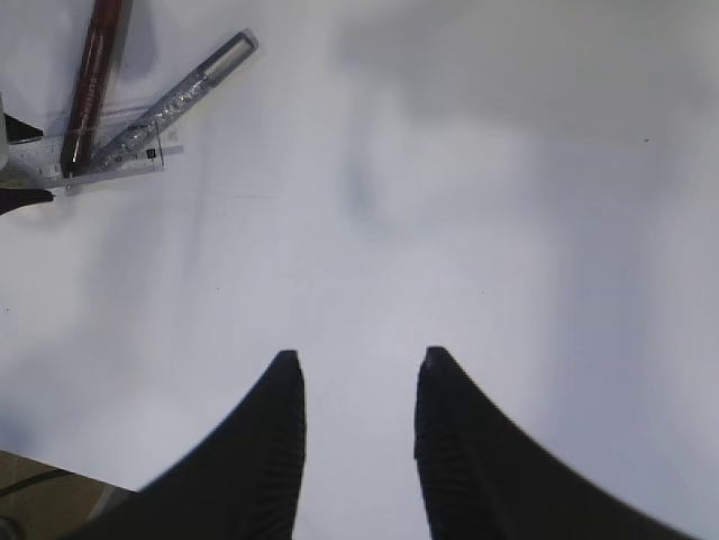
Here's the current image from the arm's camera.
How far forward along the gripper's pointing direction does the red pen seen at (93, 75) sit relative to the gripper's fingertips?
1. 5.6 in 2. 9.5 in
2
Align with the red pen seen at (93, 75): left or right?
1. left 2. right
1
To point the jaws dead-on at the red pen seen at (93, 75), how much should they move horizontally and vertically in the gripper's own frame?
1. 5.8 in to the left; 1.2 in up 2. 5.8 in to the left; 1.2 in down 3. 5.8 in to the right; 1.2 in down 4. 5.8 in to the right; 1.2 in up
1
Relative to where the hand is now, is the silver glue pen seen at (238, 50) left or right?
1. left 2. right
1
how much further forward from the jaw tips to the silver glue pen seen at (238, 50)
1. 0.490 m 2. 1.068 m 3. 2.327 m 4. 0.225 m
4
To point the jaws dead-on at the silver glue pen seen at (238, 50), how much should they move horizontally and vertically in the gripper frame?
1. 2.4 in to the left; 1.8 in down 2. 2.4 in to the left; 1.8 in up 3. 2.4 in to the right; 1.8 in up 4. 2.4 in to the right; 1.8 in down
2
